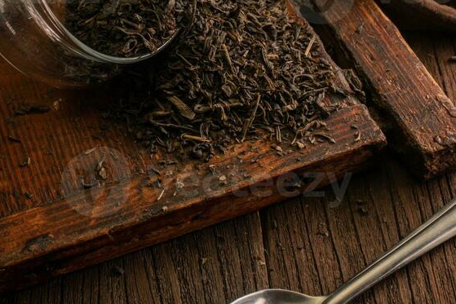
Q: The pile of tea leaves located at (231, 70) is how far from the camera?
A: Roughly 45.6 centimetres
